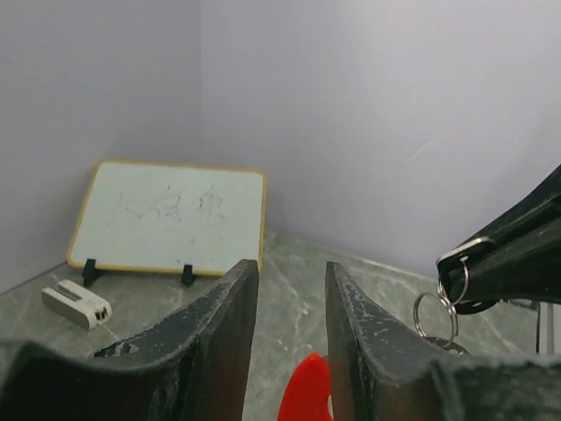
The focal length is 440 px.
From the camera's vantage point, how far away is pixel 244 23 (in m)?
0.83

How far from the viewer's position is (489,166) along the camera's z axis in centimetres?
69.9

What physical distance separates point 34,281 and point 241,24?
0.57 m

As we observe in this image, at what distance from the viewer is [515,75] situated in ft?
2.10

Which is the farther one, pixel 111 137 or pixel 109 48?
pixel 111 137

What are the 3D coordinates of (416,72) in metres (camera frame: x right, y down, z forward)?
(0.222, -0.223, 0.709)

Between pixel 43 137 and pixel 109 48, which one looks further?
pixel 109 48

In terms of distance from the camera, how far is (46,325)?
60.5cm

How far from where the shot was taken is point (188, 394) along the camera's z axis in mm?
71

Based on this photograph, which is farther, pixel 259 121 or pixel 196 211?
pixel 259 121

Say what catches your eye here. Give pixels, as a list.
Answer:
- keyring (437,316)

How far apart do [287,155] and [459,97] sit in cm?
33.8

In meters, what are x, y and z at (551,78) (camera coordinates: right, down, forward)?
(0.393, -0.191, 0.617)

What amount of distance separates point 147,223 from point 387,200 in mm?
420

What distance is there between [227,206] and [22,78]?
347 mm

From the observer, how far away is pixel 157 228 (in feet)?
2.41

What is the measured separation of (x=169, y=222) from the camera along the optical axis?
2.430ft

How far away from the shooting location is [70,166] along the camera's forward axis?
0.74 m
